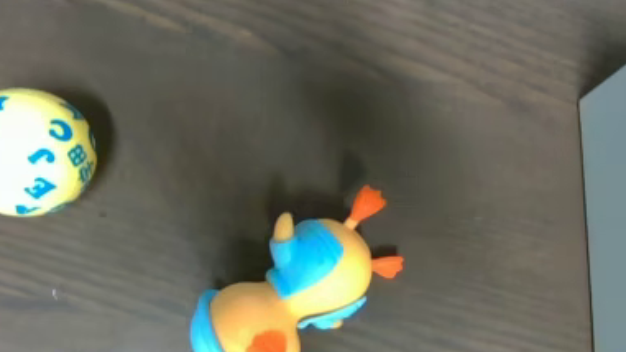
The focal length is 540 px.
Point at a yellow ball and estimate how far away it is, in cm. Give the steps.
Position in the image: (20, 145)
Opposite edges: (21, 89), (21, 214)
Size in the image = 214 - 89 = 125 px
Actual size ≈ 6.1 cm
Depth = focal length · actual size / size in the image = 540 · 6.1 / 125 = 26.4 cm
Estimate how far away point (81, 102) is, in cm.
31.9
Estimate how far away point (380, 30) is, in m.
0.37
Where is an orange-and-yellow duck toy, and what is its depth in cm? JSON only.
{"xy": [253, 314], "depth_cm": 25.7}
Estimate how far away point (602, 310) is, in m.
0.33
